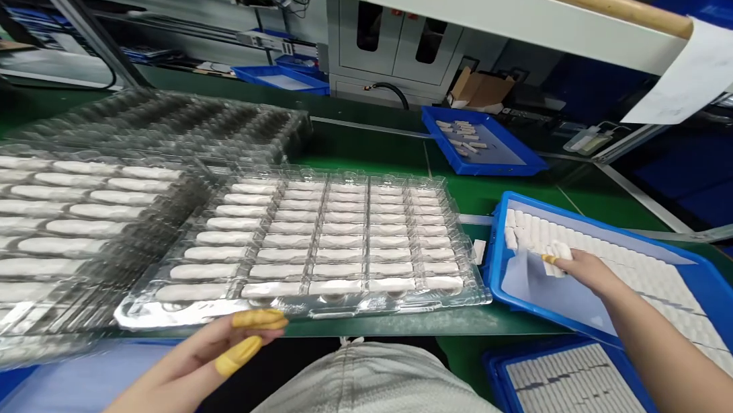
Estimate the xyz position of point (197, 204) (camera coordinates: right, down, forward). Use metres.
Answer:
(-0.334, -0.010, 0.484)

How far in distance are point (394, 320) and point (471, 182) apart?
1.949 ft

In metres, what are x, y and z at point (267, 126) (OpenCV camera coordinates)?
(-0.292, -0.321, 0.659)

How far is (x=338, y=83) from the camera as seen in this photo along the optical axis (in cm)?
125.8

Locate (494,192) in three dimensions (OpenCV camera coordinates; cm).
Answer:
(47.6, -6.6, 71.3)

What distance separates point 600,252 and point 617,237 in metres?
0.097

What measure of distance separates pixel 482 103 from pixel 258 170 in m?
1.232

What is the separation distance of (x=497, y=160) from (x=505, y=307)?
669 mm

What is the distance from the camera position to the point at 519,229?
529mm

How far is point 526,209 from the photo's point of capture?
549 mm

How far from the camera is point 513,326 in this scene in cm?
39.3

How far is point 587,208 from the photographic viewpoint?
43.73 inches

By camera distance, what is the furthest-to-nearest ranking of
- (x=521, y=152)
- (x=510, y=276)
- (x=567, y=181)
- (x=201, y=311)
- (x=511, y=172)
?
(x=567, y=181) > (x=521, y=152) > (x=511, y=172) > (x=510, y=276) > (x=201, y=311)

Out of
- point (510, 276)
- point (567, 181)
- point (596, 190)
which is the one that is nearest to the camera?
point (510, 276)

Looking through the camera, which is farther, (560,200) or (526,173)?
(560,200)

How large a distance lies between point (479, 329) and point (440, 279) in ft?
0.512

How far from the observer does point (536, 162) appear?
70.0 cm

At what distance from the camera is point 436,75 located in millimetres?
1118

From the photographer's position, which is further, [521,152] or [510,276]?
[521,152]

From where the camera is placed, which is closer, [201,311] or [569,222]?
[201,311]

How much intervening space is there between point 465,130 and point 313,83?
4.069 ft

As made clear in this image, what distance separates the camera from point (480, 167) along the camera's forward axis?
648 mm

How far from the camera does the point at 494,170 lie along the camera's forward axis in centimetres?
65.4
